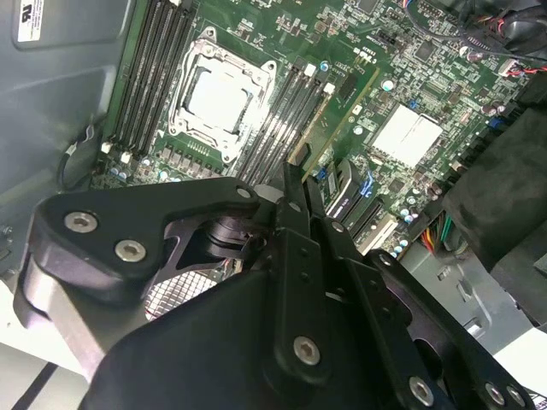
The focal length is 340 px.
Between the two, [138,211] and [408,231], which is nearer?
[138,211]

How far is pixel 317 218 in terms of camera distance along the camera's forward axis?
136 millimetres

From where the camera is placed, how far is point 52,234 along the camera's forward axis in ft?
0.219

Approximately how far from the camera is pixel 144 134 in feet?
1.062

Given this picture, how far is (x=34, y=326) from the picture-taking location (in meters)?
0.080

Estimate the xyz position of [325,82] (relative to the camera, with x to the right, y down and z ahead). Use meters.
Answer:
(0.044, -0.100, 0.281)

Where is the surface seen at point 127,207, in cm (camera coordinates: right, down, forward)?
(-3.6, 0.1, 8.3)

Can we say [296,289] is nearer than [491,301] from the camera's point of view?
Yes

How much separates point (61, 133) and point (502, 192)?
33.5cm

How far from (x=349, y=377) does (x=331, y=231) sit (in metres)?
0.063

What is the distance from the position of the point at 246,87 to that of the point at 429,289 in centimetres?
23.8

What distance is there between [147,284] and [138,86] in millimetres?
272

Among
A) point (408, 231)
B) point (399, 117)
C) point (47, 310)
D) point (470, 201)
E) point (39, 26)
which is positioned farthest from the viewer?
point (408, 231)

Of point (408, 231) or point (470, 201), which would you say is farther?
point (408, 231)

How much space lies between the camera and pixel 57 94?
9.35 inches

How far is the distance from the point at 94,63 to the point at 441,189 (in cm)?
31.6

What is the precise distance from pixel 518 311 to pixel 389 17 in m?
0.225

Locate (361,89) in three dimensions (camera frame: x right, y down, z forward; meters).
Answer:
(0.074, -0.095, 0.283)

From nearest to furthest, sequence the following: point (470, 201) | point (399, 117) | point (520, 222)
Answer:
point (520, 222)
point (470, 201)
point (399, 117)

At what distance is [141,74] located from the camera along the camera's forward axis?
0.293 m

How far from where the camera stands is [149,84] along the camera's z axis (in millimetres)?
296

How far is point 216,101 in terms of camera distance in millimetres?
293

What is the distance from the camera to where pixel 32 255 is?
7.0 centimetres
